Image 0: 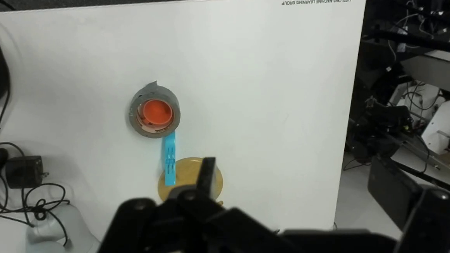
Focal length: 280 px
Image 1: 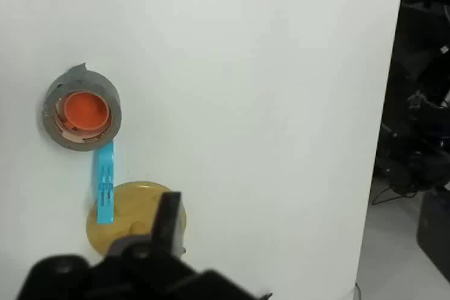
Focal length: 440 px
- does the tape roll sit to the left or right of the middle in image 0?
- Left.
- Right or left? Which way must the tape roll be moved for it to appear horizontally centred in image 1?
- Right.
